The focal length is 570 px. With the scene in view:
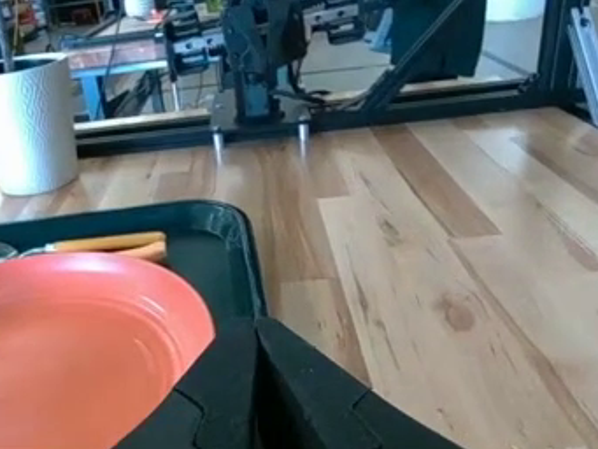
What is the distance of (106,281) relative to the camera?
0.39 metres

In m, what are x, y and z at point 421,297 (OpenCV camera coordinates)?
(0.081, 0.050, 0.401)

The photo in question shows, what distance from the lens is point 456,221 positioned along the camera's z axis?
1.636 feet

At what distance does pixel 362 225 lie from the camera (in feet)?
1.66

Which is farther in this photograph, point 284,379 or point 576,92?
point 576,92

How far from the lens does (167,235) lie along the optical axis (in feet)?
1.65

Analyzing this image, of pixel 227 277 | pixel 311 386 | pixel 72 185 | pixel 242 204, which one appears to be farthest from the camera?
pixel 72 185

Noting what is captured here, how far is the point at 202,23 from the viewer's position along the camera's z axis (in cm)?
54.3

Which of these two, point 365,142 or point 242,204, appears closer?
point 242,204

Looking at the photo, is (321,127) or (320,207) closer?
(320,207)

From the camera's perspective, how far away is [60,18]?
4815 millimetres

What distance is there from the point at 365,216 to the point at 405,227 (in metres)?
0.04

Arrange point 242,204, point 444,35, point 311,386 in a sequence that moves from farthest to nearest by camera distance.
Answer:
point 444,35 → point 242,204 → point 311,386

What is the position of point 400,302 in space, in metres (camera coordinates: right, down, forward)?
(0.067, 0.053, 0.398)

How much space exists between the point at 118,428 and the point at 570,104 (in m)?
0.67

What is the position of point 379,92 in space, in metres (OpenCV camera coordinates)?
(0.096, -0.164, 0.740)

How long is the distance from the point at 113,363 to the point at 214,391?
29.5cm

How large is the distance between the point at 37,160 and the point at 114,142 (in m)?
0.14

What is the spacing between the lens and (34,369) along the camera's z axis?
1.110 ft

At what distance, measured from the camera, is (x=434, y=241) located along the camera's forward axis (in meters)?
0.47

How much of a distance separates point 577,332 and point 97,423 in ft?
0.93

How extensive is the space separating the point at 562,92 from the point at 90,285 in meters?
0.62

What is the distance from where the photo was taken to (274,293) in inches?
16.27
